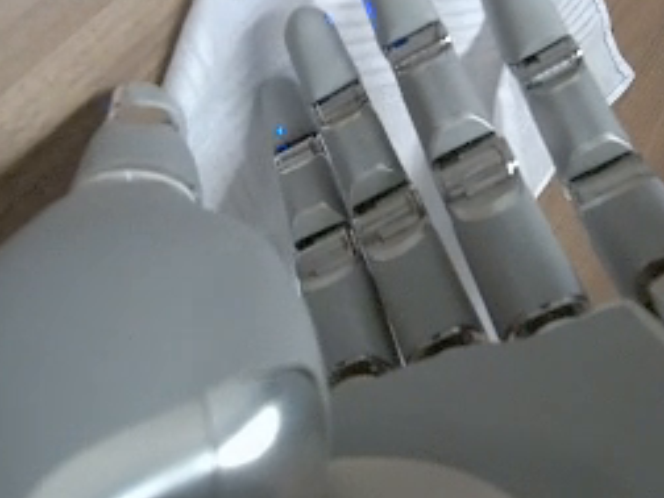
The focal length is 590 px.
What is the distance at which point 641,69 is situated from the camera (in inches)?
13.79

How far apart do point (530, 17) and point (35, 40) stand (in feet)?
0.374

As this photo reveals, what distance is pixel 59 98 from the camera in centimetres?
14.1

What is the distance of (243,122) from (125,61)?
37 mm

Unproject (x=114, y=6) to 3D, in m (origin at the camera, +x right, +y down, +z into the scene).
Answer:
(-0.055, -0.056, 0.143)

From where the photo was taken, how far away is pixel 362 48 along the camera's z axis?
191 millimetres

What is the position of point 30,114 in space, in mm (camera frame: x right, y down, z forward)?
(-72, -30, 138)

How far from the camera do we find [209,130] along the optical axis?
0.541ft

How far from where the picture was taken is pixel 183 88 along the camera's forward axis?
0.156m

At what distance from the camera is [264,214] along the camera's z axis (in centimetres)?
18.4

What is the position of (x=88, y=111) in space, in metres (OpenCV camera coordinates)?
(-0.062, -0.032, 0.146)

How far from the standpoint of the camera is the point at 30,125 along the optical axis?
138 millimetres

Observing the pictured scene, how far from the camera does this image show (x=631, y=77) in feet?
1.099

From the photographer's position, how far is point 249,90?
0.557 ft
